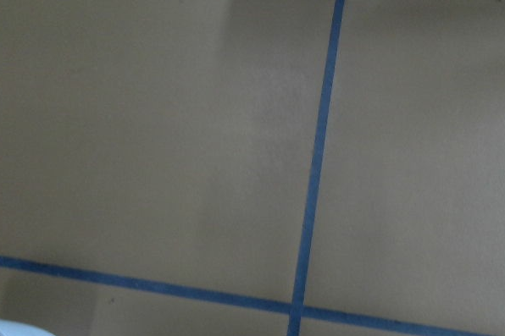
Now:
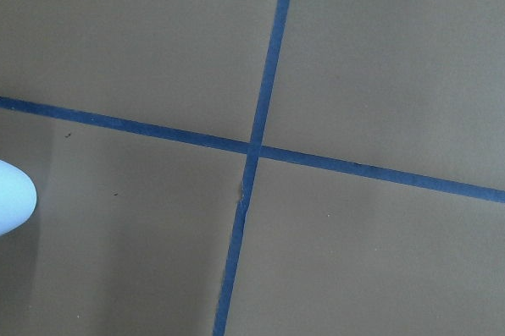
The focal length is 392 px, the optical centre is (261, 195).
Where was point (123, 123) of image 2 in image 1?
[167, 287]
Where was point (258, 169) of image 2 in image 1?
[301, 330]
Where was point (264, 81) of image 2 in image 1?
[302, 244]
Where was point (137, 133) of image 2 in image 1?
[181, 296]
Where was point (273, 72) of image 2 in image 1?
[309, 235]
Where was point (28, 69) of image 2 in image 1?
[78, 237]
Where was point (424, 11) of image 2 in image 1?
[437, 180]
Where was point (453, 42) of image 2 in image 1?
[467, 206]
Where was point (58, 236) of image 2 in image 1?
out of view
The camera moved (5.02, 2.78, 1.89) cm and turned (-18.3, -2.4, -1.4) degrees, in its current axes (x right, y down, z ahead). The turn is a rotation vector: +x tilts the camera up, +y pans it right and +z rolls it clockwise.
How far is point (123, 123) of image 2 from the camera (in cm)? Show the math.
In image 1: (167, 287)
Lens distortion: small
Corrected for the turn = (167, 287) rotated by (18.3, 2.4, 1.4) degrees = (186, 158)
Shift in x = 186 - 123 = 63 px
Pixels from centre = 186 - 261 = -75 px
Depth = (focal length · move right - pixels from centre · move ahead) / shift = (392 · 5.02 - (-75) · 1.89) / 63 = (1967.84 - (-141.75)) / 63 = 2109.59 / 63 = 33.5 cm
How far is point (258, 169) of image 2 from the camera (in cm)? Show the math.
In image 1: (301, 330)
Lens distortion: small
Corrected for the turn = (301, 330) rotated by (18.3, 2.4, 1.4) degrees = (313, 201)
Shift in x = 313 - 258 = 55 px
Pixels from centre = 313 - 261 = 52 px
Depth = (focal length · move right - pixels from centre · move ahead) / shift = (392 · 5.02 - 52 · 1.89) / 55 = (1967.84 - 98.28) / 55 = 1869.56 / 55 = 34.0 cm
